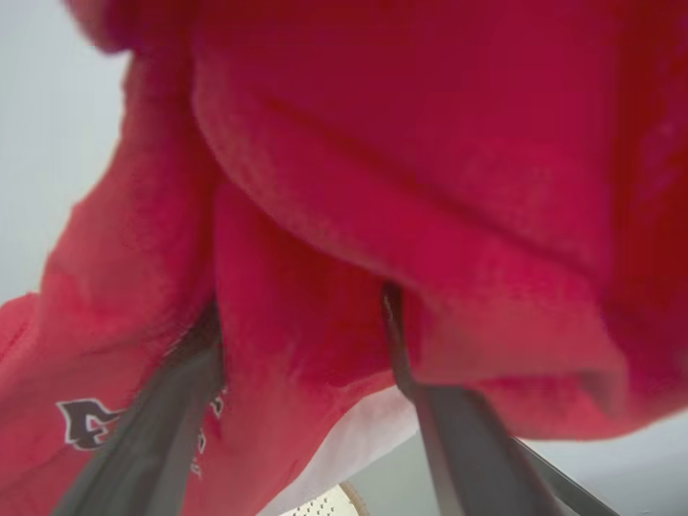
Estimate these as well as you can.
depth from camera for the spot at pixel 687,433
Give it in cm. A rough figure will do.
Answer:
45 cm
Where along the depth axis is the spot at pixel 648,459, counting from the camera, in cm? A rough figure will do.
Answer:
49 cm
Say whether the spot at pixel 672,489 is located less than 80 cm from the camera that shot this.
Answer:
yes
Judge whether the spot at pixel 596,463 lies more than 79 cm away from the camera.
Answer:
no
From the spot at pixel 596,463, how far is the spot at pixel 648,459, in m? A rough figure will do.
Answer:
0.07 m
